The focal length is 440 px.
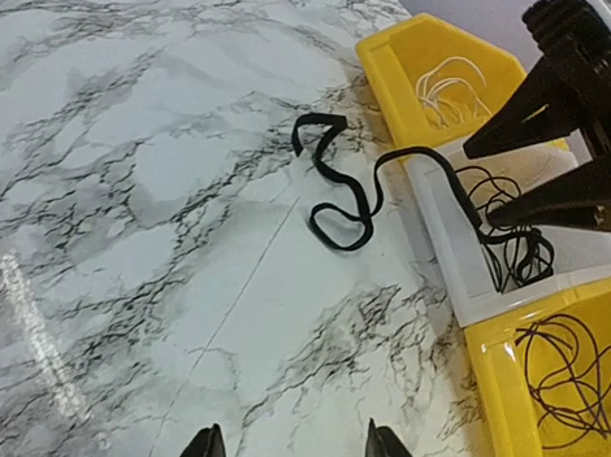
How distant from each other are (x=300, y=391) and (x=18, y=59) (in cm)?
25.6

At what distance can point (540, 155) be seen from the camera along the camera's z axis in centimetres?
31.8

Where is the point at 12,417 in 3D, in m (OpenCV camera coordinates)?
(-0.122, 0.080, 0.144)

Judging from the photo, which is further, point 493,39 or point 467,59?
point 493,39

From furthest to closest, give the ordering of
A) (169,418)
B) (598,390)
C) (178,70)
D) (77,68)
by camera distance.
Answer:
(598,390)
(178,70)
(77,68)
(169,418)

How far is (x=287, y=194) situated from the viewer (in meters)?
0.270

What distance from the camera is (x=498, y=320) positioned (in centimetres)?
24.4

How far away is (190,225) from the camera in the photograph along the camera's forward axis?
22.8 cm

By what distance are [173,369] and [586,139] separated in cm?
25.9

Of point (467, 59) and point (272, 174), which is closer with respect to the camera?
point (272, 174)

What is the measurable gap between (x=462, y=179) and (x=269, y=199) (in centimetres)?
15.0

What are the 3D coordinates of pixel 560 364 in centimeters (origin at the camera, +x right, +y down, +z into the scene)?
(22.0, 11.7, 32.3)

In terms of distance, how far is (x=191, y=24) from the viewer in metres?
0.301

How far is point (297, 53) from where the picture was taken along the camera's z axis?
0.343 m

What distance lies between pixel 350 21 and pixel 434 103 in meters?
0.129

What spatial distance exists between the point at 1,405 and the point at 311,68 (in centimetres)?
31.5

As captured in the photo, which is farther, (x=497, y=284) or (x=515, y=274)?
(x=515, y=274)

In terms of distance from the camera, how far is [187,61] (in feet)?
0.920

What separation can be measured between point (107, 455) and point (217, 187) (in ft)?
0.505

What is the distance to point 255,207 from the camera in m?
0.253

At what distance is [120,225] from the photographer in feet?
0.682

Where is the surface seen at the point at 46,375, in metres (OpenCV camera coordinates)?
(-0.111, 0.064, 0.159)

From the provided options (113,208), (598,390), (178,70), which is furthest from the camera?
(598,390)
